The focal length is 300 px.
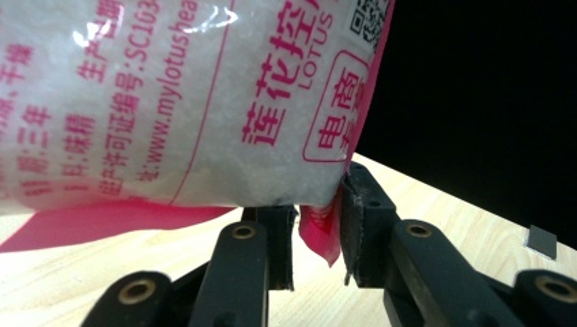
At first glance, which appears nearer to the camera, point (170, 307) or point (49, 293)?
point (170, 307)

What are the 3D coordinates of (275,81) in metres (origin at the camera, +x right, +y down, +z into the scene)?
(-0.003, -0.017, 0.060)

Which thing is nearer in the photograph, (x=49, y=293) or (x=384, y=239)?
(x=384, y=239)

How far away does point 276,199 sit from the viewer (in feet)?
0.248

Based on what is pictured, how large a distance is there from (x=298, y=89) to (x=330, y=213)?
43 mm

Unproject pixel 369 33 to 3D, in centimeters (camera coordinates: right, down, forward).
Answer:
(1.9, -3.0, 6.8)

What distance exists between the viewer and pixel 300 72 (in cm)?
6.2

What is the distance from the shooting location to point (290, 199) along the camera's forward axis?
77 mm

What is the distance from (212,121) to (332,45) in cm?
3.0

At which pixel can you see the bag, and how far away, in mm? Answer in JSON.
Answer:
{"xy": [169, 102], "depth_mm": 55}

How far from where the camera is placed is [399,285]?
7.1cm

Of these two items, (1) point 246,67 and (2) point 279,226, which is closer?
(1) point 246,67

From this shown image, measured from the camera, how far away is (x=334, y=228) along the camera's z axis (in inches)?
3.69

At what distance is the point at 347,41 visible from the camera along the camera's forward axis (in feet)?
0.211

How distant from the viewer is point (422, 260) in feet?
0.198

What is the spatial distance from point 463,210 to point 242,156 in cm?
31.2

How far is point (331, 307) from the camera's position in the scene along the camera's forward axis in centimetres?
17.9

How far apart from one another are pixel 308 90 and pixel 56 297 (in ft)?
0.584
